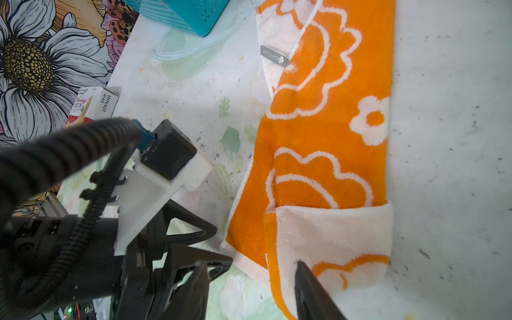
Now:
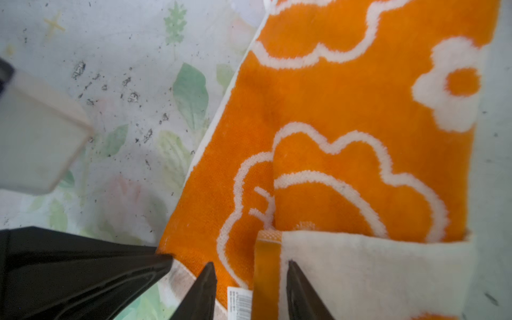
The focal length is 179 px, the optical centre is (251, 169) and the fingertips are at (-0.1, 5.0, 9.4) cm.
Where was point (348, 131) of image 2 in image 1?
[314, 151]
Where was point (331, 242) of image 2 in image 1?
[304, 213]
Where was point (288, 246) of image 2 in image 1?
[279, 216]
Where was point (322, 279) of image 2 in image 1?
[299, 235]
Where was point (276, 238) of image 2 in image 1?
[273, 212]
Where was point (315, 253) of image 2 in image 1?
[295, 218]
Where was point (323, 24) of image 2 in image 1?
[298, 98]
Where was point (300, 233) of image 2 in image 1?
[286, 209]
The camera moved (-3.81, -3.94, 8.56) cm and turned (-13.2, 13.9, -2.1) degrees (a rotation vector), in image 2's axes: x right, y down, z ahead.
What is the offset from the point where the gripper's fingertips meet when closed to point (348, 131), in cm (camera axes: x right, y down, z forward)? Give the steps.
In image 1: (314, 151)
Lens distortion: small
Without the rotation = (314, 151) rotated by (13.2, -13.9, 2.1) degrees = (271, 111)
Parallax in x = 271 - 348 = -77 px
Pixels from centre = 271 - 251 = 20 px
Depth = (focal length × move right - pixels from centre × move ahead) / parallax = (179 × (-3.81) - 20 × 8.56) / (-77) = (-681.99 - 171.2) / (-77) = -853.19 / (-77) = 11.1 cm
Right of the camera ≈ 6.0 cm
Down from the camera ≈ -2.2 cm
From the fingertips = (right, down, depth) - fingertips = (6.0, -2.2, 11.1) - (-0.1, 5.0, 9.4) = (6.1, -7.2, 1.7) cm
Between the fingers? no
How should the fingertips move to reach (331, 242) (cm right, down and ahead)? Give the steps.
In image 1: (304, 213)
Lens distortion: small
Without the rotation = (304, 213) rotated by (13.2, -13.9, 2.1) degrees = (257, 171)
Parallax in x = 257 - 331 = -74 px
Pixels from centre = 257 - 251 = 6 px
Depth = (focal length × move right - pixels from centre × move ahead) / parallax = (179 × (-3.81) - 6 × 8.56) / (-74) = (-681.99 - 51.36) / (-74) = -733.35 / (-74) = 9.9 cm
Right of the camera ≈ 4.5 cm
Down from the camera ≈ 3.8 cm
From the fingertips = (right, down, depth) - fingertips = (4.5, 3.8, 9.9) - (-0.1, 5.0, 9.4) = (4.6, -1.2, 0.5) cm
Between the fingers? maybe
